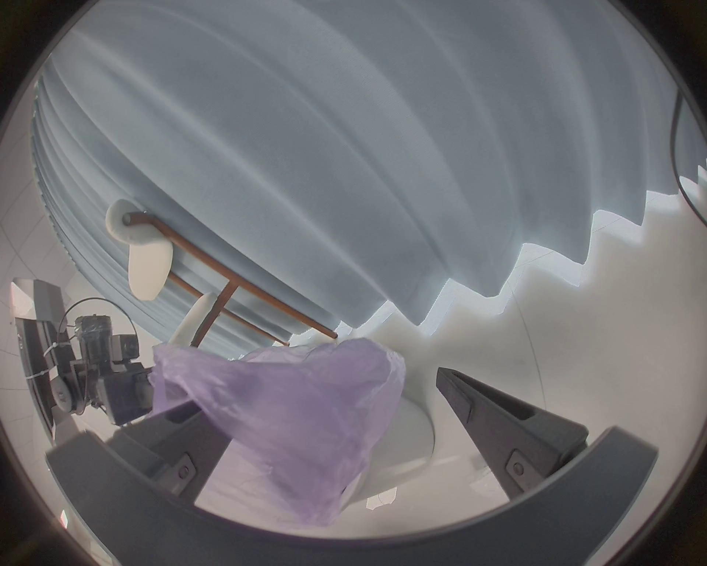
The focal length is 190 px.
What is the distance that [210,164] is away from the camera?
10.46 inches

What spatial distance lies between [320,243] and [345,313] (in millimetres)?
260

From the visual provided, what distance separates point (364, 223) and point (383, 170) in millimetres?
96

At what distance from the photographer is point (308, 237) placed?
1.281 ft

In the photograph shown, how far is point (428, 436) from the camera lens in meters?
0.292

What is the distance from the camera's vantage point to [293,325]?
2.700 ft

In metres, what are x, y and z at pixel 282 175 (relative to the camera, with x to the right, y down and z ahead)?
(-0.101, -0.156, 0.244)

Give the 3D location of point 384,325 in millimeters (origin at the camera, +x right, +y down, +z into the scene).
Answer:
(100, 131, 600)

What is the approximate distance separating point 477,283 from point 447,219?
0.172 metres

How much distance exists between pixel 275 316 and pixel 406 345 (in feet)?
1.766

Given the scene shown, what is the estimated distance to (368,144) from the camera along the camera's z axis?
0.240 meters

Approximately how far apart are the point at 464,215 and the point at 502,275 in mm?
207

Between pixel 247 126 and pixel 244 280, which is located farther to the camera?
pixel 244 280

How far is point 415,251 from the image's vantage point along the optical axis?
15.75 inches

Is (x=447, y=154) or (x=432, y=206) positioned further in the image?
(x=432, y=206)

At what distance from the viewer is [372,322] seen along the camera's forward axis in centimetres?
64.3

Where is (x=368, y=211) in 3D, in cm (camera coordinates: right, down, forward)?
(2.7, -12.8, 32.5)

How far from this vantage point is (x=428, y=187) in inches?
9.39

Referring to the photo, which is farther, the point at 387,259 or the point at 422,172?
the point at 387,259

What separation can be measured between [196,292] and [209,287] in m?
0.070

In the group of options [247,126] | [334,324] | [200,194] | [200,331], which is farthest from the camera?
[334,324]

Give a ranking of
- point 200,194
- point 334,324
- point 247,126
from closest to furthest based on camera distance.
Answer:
1. point 247,126
2. point 200,194
3. point 334,324

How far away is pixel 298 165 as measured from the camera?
0.250 m
